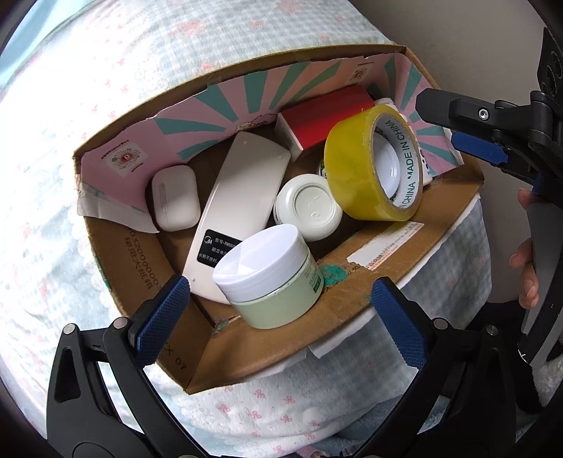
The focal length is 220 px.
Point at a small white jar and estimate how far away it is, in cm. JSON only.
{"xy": [310, 208], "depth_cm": 16.8}
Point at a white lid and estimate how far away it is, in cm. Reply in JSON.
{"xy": [271, 278], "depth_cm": 11.8}
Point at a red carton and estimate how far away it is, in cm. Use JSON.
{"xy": [327, 120], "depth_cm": 18.1}
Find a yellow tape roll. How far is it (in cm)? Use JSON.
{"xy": [373, 166], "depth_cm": 13.0}
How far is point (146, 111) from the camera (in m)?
0.105
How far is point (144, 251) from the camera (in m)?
0.141
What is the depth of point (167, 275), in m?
0.156
